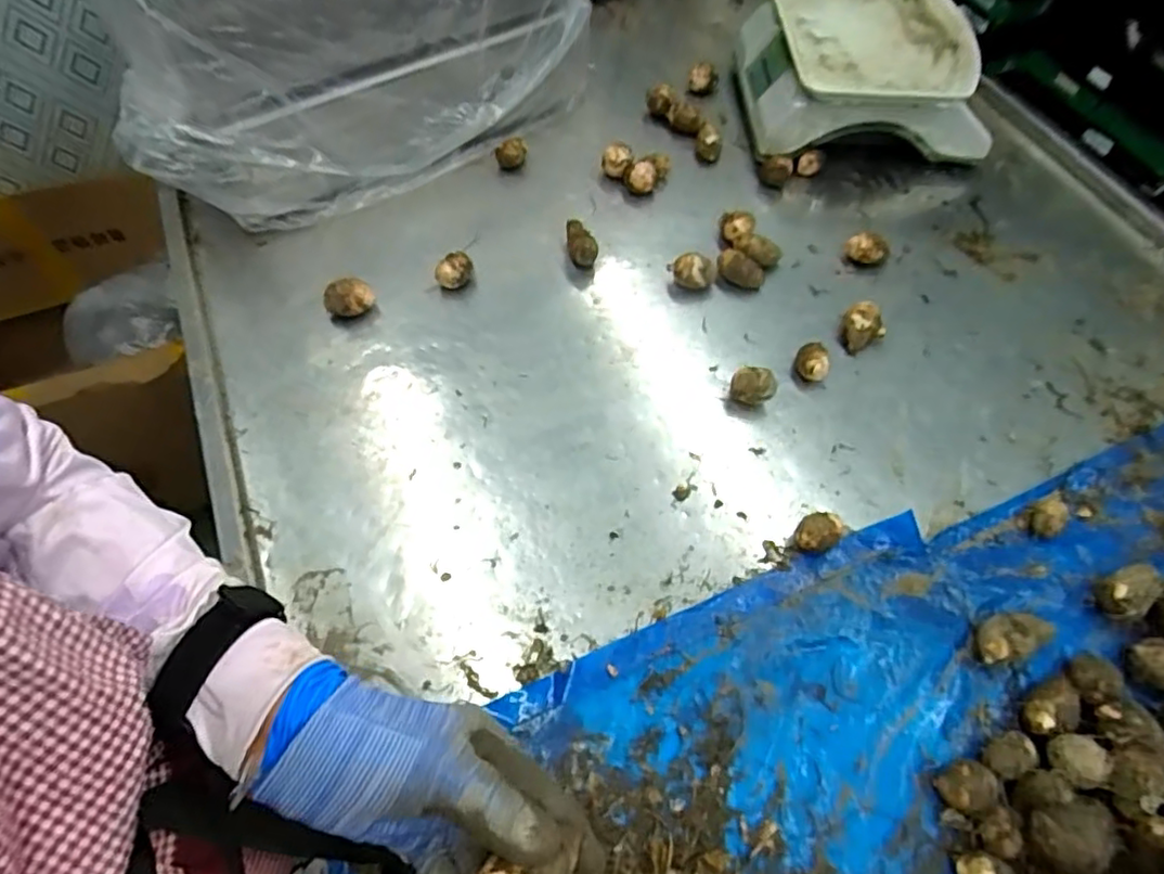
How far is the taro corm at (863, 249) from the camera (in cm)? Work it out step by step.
Endpoints: (843, 250), (889, 250)
Actual size ~ 5.4 cm
Size in pixels = 889 - 843 = 46 px
Focal length ~ 660 px
Distance = focal length * actual size / size in pixels = 660 * 5.4 / 46 = 77.5 cm
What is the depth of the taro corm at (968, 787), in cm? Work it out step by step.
Endpoints: (952, 763), (985, 813)
Actual size ~ 4.4 cm
Size in pixels = sqrt((985 - 952)**2 + (813 - 763)**2) = 60 px
Distance = focal length * actual size / size in pixels = 660 * 4.4 / 60 = 48.4 cm
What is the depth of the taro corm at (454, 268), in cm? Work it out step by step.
Endpoints: (454, 251), (454, 291)
Actual size ~ 4.4 cm
Size in pixels = 291 - 251 = 40 px
Distance = focal length * actual size / size in pixels = 660 * 4.4 / 40 = 72.6 cm
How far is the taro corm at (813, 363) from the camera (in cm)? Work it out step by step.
Endpoints: (811, 342), (811, 384)
Actual size ~ 4.4 cm
Size in pixels = 384 - 342 = 42 px
Distance = focal length * actual size / size in pixels = 660 * 4.4 / 42 = 69.1 cm
